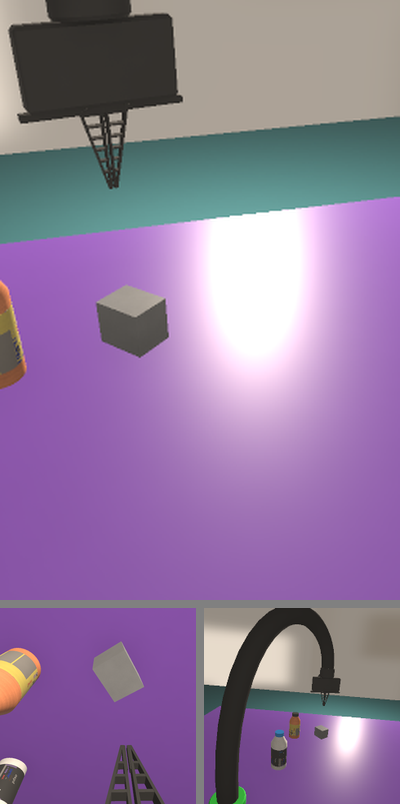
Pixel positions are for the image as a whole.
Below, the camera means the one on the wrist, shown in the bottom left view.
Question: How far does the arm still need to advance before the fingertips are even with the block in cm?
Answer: 11

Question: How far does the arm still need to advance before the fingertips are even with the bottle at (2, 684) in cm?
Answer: 7

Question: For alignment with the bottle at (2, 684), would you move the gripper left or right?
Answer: left

